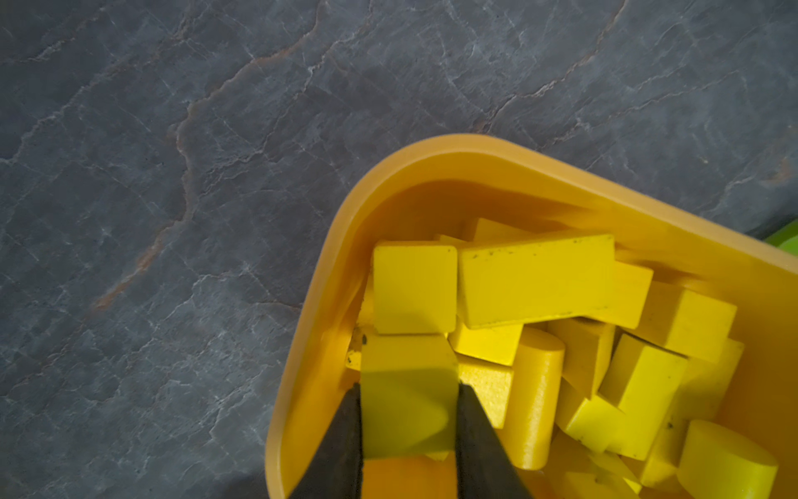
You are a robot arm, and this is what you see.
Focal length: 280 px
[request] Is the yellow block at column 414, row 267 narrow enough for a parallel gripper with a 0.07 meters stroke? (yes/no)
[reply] yes
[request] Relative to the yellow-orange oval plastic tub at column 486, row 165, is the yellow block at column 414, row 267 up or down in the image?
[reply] down
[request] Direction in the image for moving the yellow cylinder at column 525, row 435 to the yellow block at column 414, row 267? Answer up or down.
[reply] up
